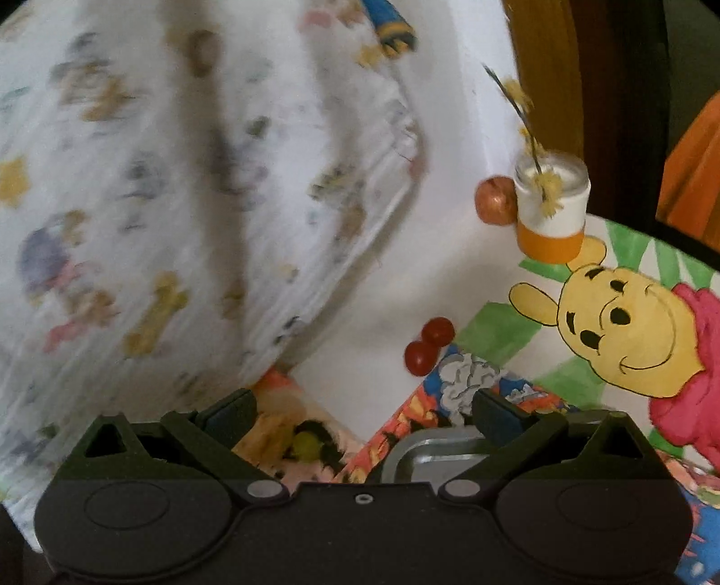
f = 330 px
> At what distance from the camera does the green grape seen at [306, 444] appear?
272 millimeters or so.
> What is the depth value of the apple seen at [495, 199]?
Roughly 376 millimeters.
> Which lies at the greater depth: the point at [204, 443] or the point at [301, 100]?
The point at [301, 100] is the more distant one.
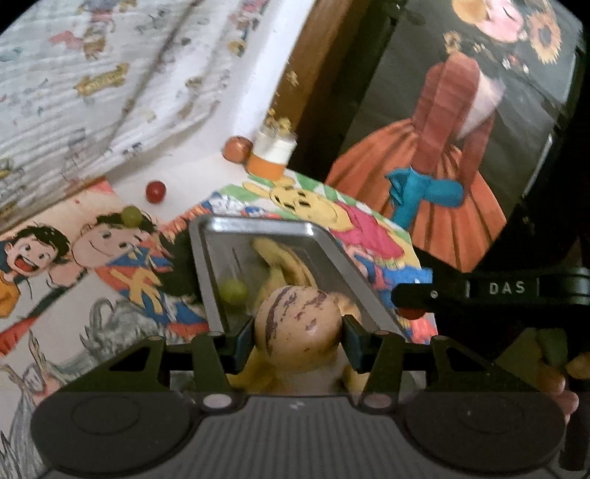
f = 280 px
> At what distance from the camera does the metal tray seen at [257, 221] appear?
371 millimeters or so.
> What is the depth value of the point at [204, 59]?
Roughly 321 millimeters.
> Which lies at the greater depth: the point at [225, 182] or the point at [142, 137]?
The point at [225, 182] is the more distant one.
